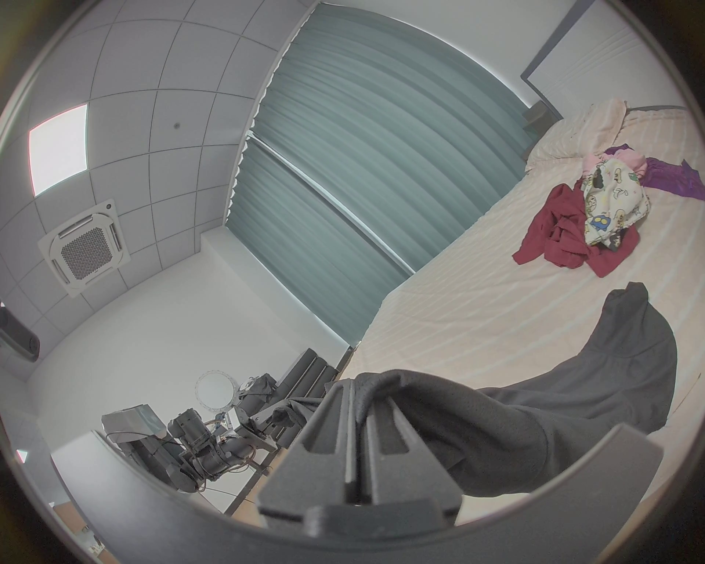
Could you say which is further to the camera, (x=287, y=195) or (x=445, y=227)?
(x=287, y=195)

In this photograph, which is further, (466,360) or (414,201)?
(414,201)

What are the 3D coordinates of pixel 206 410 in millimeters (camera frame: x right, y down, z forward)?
(-1713, 1514, 1630)

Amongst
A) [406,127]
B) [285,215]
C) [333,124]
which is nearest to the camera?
[406,127]

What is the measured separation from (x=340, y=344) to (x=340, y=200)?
2.034 metres

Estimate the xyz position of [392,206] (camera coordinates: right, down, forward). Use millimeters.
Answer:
(375, -700, 1664)

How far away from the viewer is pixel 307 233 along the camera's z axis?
7.242 ft

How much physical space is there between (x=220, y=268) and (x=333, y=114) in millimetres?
2600

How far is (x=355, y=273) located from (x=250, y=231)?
5.714 ft

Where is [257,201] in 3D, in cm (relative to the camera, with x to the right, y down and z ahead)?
(-127.4, -108.3, 228.9)

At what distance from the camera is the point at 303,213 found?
2.090 m

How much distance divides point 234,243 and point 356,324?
230.8cm

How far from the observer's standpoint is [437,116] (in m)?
1.131

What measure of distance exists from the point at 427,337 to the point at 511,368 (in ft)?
1.275

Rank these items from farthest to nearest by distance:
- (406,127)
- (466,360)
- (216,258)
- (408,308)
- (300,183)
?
(216,258) → (300,183) → (406,127) → (408,308) → (466,360)

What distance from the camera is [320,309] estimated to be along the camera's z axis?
9.084 ft

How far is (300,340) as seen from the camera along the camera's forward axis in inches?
100.10

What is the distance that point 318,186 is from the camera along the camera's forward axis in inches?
72.35

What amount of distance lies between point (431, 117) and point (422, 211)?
31.95 inches

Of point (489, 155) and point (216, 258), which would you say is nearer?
point (489, 155)

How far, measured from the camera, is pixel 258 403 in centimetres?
173.1

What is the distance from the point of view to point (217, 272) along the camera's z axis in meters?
2.668

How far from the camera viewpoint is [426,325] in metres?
0.774
